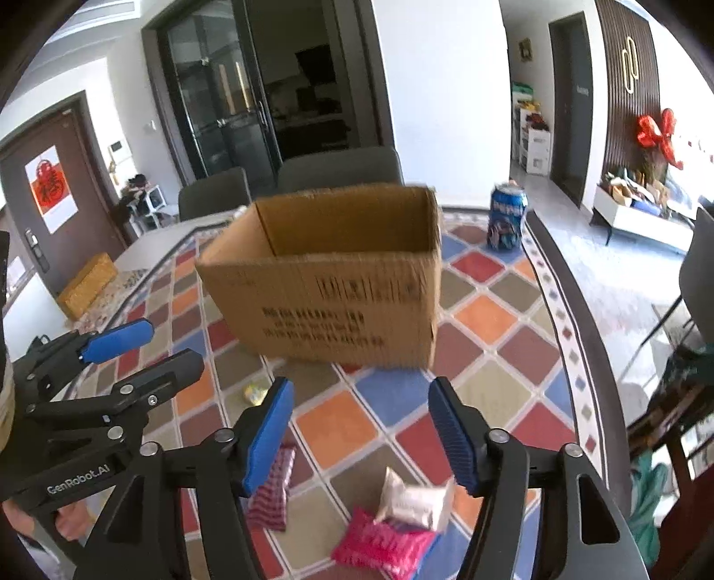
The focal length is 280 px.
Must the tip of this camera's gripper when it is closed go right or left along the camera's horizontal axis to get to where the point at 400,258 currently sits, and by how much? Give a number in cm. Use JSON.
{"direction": "right", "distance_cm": 2.6}

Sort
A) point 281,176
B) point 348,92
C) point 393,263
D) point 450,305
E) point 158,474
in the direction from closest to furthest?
point 158,474, point 393,263, point 450,305, point 281,176, point 348,92

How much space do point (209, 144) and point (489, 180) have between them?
1819 mm

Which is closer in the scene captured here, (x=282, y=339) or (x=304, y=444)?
(x=304, y=444)

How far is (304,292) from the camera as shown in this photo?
0.228 meters

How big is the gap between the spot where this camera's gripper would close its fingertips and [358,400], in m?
0.159

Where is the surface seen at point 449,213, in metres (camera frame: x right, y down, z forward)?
(0.186, -0.198, 0.537)

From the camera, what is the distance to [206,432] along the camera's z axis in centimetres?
26.4

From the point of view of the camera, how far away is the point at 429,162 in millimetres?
1231

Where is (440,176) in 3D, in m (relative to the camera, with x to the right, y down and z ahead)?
(0.411, -0.679, 1.275)

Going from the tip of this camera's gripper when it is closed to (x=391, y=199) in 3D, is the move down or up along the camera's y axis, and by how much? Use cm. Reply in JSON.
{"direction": "up", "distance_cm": 16.1}

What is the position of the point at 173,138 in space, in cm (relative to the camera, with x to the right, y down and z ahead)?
(-133.1, -120.7, 133.7)

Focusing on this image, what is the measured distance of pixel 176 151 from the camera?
1402 millimetres

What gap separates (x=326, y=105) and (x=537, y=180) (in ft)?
8.914

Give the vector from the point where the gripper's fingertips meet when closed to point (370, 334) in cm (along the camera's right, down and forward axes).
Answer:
(0.8, -1.2, 12.3)

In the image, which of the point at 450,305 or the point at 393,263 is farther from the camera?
the point at 450,305

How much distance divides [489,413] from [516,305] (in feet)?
0.539

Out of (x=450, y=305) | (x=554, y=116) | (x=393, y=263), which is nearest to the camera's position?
(x=393, y=263)

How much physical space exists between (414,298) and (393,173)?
57.7 cm

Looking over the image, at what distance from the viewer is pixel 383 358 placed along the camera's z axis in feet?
0.915

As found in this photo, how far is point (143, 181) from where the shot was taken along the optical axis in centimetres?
150.3

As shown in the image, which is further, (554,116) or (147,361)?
(554,116)

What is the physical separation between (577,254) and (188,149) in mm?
2882

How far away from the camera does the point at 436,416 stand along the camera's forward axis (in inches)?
4.12

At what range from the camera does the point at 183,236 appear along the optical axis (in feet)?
2.417

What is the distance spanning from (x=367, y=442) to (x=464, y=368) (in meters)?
0.131

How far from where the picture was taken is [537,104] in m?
2.231
